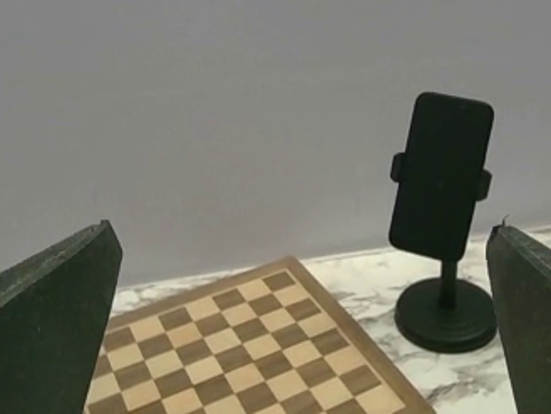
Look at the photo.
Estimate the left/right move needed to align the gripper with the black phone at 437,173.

right 10.2cm

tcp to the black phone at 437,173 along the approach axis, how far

28.2cm

